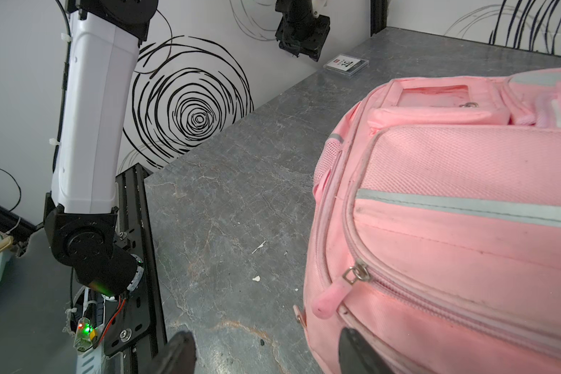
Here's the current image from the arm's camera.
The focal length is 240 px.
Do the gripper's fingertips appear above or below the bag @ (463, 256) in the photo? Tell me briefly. The gripper's fingertips appear below the bag @ (463, 256) in the photo.
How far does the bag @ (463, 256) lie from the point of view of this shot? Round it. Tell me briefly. Looks like 13 cm.
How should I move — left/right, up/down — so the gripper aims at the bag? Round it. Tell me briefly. Roughly 10 cm to the right and 1 cm up.
